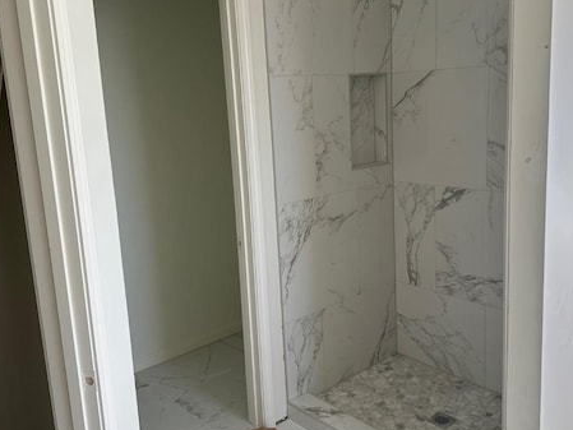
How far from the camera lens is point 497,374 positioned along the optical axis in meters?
2.93

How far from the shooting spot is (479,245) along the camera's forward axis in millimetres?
2873

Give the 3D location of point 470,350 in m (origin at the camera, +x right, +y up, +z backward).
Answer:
(1.02, -0.75, -3.03)

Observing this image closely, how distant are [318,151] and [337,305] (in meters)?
0.87

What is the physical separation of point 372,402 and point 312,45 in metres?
1.89

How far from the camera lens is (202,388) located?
10.7 feet

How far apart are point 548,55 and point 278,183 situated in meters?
1.42

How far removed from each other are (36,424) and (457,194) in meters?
2.30

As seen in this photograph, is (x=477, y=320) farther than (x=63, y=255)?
Yes

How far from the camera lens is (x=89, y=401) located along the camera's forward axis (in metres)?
1.51

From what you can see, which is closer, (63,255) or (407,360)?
(63,255)

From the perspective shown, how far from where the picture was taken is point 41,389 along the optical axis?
230cm

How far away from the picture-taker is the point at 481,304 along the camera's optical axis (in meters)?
2.92

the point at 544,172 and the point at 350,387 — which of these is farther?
the point at 350,387

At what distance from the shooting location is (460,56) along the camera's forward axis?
9.10ft

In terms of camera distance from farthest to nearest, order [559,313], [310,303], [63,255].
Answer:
[310,303], [559,313], [63,255]

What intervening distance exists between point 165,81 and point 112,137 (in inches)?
18.7

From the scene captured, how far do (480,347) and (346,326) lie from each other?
0.74 m

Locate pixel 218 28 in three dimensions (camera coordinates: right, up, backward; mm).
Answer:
(-440, 1218, -3596)

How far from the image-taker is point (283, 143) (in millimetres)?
2683

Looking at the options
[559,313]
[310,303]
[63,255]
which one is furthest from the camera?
[310,303]

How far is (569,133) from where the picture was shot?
5.57 feet

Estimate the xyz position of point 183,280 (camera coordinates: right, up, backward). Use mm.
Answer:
(-673, -424, -3654)
